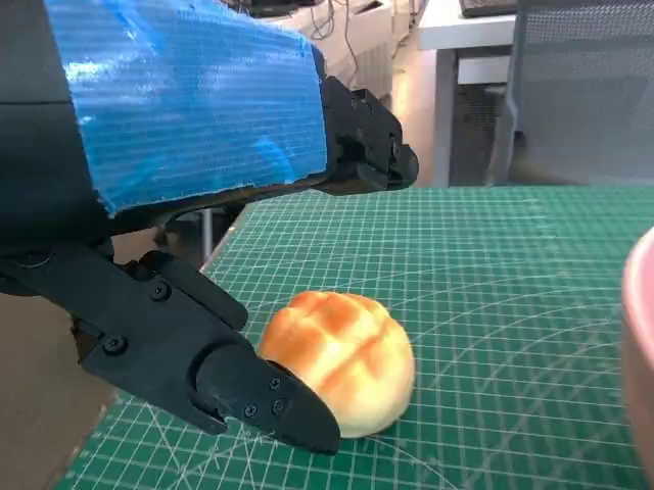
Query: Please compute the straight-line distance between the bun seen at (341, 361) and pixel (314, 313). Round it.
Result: 3 centimeters.
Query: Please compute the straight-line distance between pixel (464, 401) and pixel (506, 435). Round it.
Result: 2 centimeters.
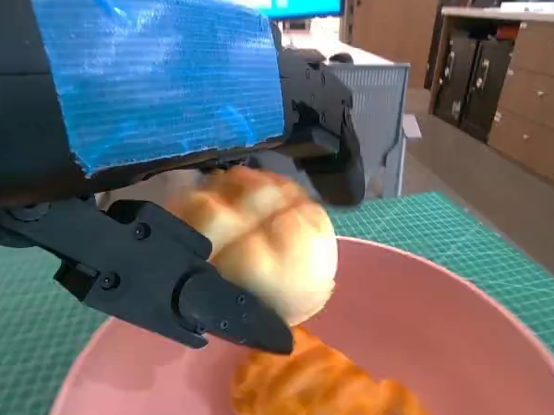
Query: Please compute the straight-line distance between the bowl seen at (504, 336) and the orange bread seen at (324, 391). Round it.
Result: 9 centimeters.
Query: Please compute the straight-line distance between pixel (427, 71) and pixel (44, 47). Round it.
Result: 420 centimeters.
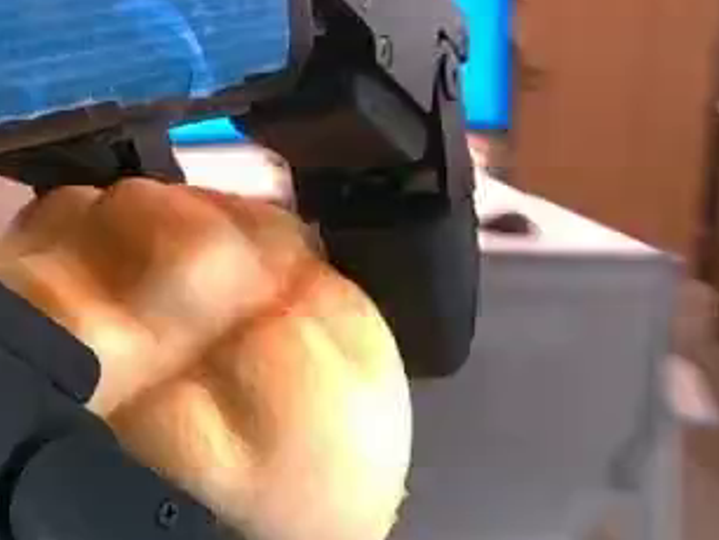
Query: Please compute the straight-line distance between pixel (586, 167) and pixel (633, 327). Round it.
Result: 358 centimeters.
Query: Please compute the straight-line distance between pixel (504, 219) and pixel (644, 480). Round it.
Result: 43 centimeters.
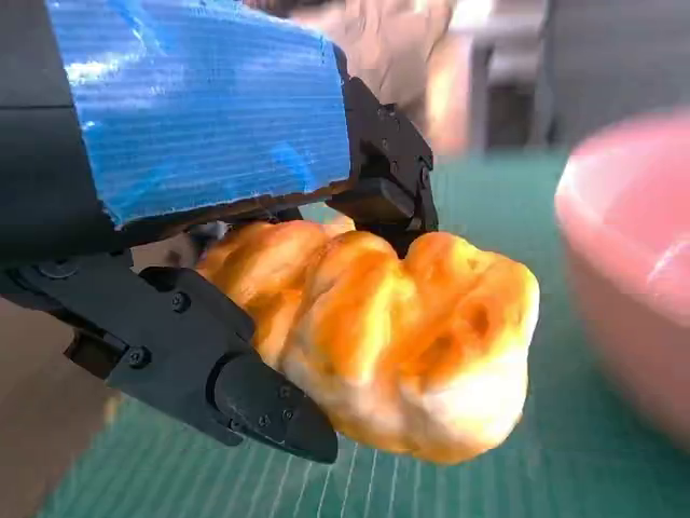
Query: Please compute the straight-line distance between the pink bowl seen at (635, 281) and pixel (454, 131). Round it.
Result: 244 centimeters.
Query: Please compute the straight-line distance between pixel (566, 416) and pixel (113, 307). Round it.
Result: 19 centimeters.
